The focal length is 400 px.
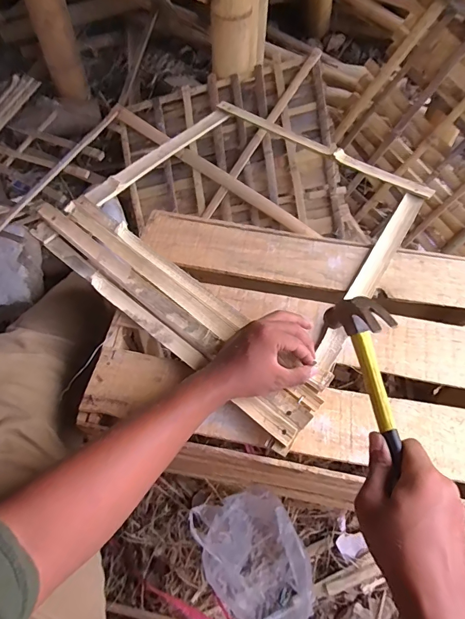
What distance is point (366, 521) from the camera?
32.8 cm

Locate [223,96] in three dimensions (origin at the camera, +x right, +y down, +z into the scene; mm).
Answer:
(-22, -525, 990)

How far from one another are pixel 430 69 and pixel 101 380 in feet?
3.255

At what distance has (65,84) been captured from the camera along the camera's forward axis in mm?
1217

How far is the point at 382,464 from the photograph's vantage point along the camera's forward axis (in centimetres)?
35.2

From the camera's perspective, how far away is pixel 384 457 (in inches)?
13.97

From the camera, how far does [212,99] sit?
38.97 inches

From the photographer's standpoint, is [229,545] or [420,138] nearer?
[229,545]

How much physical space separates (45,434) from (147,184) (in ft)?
2.294

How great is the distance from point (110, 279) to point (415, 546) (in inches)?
19.26

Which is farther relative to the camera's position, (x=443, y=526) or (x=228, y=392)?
(x=228, y=392)

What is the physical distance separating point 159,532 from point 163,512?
0.104 ft

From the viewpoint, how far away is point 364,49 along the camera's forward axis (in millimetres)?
1598

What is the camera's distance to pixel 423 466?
330mm

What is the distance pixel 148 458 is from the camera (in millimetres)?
405

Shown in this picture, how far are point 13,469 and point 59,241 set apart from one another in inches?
13.44

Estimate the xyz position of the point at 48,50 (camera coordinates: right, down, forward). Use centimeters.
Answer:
(-51.7, -72.9, 113.1)

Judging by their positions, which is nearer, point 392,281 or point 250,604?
point 392,281

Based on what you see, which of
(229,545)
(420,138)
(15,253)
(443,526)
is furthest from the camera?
(420,138)

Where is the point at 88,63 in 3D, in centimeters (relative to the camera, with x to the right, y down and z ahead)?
(-50.7, -87.1, 141.9)

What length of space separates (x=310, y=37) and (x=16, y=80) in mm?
1053

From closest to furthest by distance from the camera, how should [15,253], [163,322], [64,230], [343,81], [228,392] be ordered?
1. [228,392]
2. [163,322]
3. [64,230]
4. [15,253]
5. [343,81]

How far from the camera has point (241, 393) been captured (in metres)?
0.473
